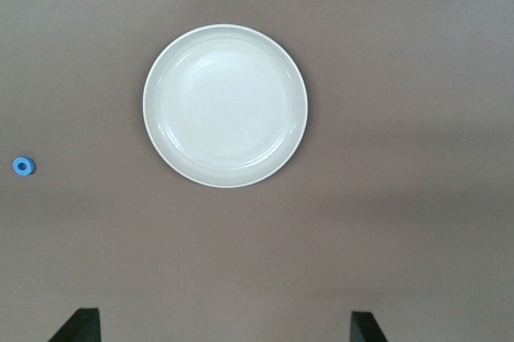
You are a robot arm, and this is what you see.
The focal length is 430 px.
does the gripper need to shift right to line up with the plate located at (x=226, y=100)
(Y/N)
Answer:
N.
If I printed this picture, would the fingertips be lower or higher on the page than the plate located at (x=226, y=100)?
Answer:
Lower.
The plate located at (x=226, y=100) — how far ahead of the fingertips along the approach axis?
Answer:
~383 millimeters.
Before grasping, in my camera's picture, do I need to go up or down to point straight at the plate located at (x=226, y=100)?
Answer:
Up.
